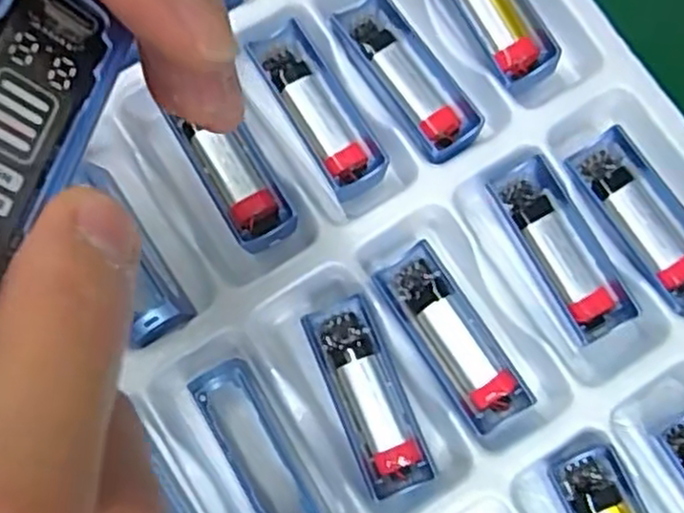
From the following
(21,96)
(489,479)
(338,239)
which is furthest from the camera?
(338,239)

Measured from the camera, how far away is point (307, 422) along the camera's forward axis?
0.973ft

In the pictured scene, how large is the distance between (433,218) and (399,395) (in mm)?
79

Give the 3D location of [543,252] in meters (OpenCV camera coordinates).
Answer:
(0.085, -0.002, 0.304)

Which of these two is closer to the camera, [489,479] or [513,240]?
[489,479]

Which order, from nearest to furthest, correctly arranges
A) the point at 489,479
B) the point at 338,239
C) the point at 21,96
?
1. the point at 21,96
2. the point at 489,479
3. the point at 338,239

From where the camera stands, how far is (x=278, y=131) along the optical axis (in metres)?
0.320

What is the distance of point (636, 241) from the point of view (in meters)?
0.303

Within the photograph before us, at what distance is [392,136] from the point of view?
0.322 m

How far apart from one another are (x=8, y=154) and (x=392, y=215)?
8.34 inches

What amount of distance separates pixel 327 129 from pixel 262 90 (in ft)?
0.107

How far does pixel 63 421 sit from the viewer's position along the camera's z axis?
0.271ft

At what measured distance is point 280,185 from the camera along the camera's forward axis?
31.5cm

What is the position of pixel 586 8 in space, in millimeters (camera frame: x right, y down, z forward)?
(111, -112, 336)

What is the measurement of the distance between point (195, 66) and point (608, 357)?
24.2 cm

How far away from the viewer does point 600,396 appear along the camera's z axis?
0.932ft

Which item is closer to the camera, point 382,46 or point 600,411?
point 600,411

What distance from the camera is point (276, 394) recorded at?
297mm

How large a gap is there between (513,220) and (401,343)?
0.071m

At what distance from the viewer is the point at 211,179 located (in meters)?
0.318

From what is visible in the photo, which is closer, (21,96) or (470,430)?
(21,96)

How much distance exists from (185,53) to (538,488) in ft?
0.788

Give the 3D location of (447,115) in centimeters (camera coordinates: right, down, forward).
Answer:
(4.6, -6.1, 32.1)
